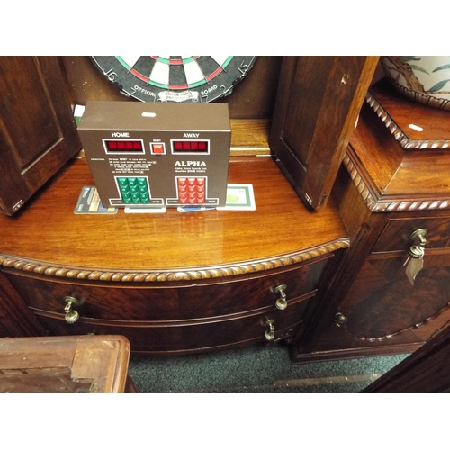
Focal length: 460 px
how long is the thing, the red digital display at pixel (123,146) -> Roughly 87 mm.
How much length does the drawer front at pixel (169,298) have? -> That's around 729 mm.
